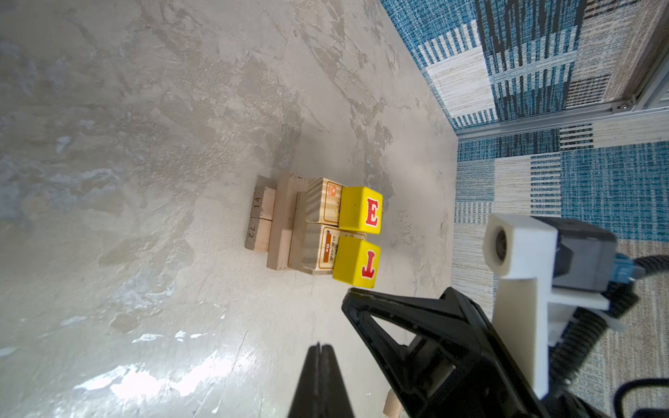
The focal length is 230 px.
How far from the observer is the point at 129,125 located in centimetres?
14.0

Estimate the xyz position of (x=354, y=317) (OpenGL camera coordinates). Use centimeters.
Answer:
(2.4, -7.8, -16.9)

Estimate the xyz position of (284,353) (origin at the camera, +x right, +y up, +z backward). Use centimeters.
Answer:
(-3.6, -13.8, -22.8)

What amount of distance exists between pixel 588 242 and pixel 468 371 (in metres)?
0.089

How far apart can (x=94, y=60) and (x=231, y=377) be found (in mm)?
220

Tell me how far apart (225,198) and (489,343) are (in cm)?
19.8

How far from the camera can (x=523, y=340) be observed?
0.133m

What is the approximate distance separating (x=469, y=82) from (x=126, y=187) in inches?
28.03

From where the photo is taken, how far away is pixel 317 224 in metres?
0.161

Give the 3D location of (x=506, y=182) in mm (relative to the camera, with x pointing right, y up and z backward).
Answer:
(565, 55, -714)

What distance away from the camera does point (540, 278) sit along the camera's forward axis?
0.123 meters

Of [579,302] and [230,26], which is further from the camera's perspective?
[230,26]

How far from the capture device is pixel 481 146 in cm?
77.1

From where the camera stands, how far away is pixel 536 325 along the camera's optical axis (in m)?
0.123

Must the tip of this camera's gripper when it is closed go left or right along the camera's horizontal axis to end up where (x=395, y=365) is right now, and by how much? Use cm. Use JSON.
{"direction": "right", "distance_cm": 5.3}

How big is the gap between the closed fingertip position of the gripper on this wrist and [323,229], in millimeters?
73

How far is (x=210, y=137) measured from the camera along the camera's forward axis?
175mm

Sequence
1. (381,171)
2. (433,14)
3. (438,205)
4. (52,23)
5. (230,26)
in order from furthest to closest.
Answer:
(438,205) > (433,14) > (381,171) > (230,26) > (52,23)

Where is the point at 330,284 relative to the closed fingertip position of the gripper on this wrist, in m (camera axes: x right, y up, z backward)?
(0.011, -0.041, -0.185)

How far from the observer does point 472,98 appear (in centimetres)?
63.6

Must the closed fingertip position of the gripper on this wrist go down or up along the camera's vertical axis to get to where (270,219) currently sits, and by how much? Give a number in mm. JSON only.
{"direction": "up", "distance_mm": 37}

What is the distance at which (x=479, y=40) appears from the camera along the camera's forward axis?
46.9 cm

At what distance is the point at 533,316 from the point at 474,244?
72.1 centimetres

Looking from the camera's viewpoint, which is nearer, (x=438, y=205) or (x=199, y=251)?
(x=199, y=251)

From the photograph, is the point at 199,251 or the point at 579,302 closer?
the point at 579,302

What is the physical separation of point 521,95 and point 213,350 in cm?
82.2

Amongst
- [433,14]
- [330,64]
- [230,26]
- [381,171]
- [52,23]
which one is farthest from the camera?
[433,14]
